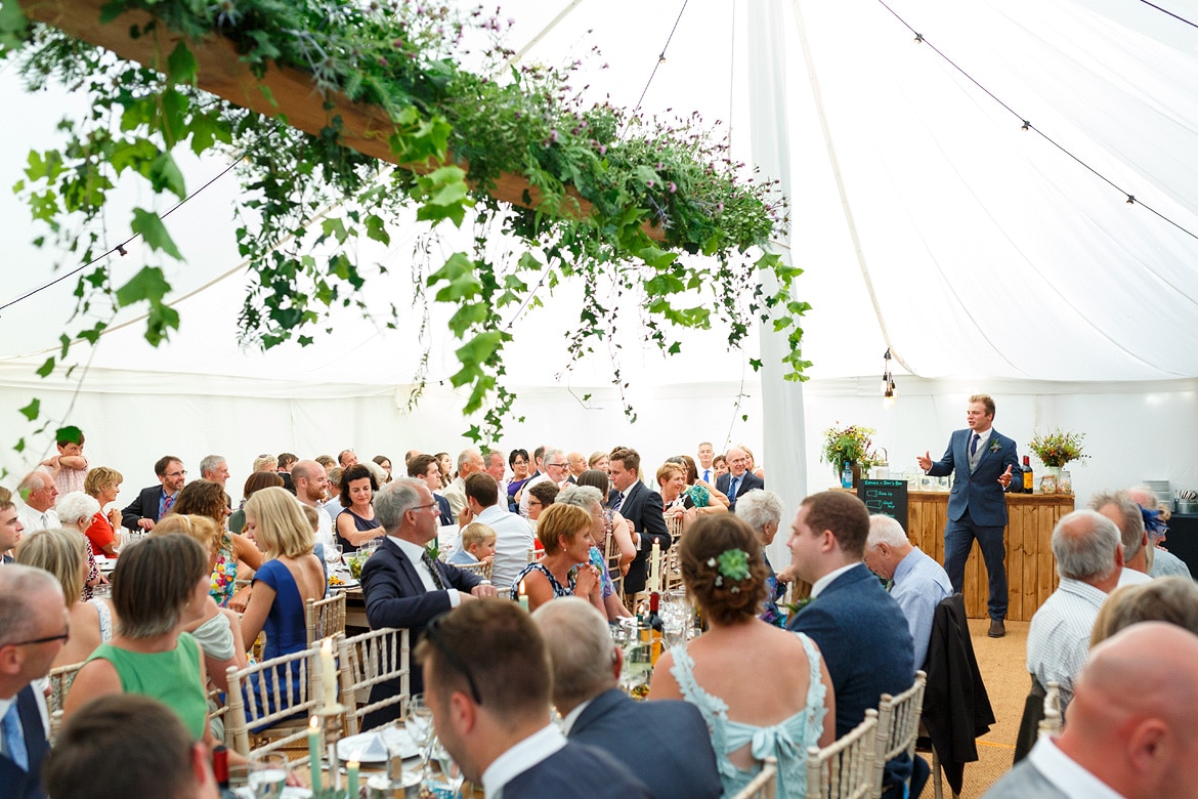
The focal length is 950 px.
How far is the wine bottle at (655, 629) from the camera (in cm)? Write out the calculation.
Opposite edges: (657, 592), (652, 667)
Actual span: about 31.1 cm
Apparent span = sqrt((657 - 652)^2 + (667 - 592)^2) = 75 px
Distance from the camera = focal length * actual span / apparent span = 950 * 31.1 / 75 = 393.9 cm
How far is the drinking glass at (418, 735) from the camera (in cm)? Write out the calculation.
Opposite edges: (418, 695), (423, 768)
Actual span: about 20.6 cm
Apparent span = sqrt((423 - 418)^2 + (768 - 695)^2) = 73 px
Distance from the camera = focal length * actual span / apparent span = 950 * 20.6 / 73 = 268.1 cm
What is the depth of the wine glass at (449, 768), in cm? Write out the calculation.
Opposite edges: (437, 737), (437, 798)
Actual span: about 16.3 cm
Apparent span = 798 - 737 = 61 px
Distance from the camera = focal length * actual span / apparent span = 950 * 16.3 / 61 = 253.9 cm
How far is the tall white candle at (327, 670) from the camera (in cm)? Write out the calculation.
Opposite edges: (326, 637), (331, 711)
Actual span: about 18.7 cm
Apparent span = sqrt((331 - 326)^2 + (711 - 637)^2) = 74 px
Distance from the camera = focal length * actual span / apparent span = 950 * 18.7 / 74 = 240.1 cm
